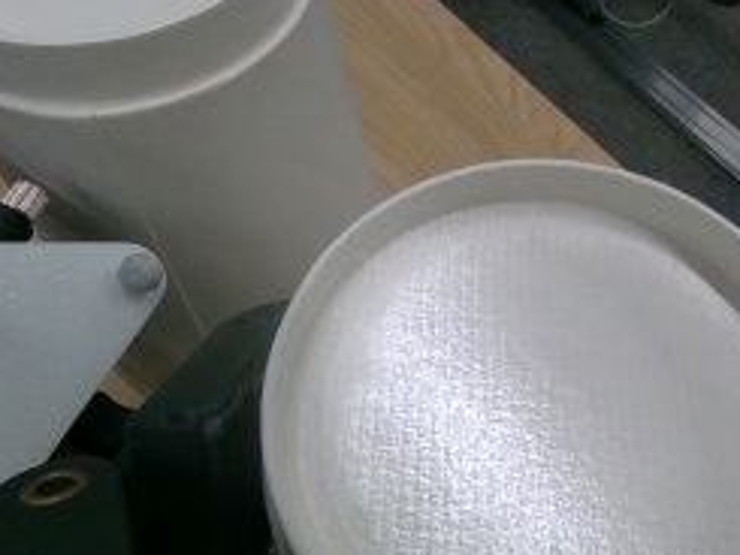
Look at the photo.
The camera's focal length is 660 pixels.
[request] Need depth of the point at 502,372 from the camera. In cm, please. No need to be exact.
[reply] Approximately 7 centimetres
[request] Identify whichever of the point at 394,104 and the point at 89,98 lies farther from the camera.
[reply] The point at 394,104
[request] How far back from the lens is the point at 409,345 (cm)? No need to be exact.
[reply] Approximately 8 centimetres
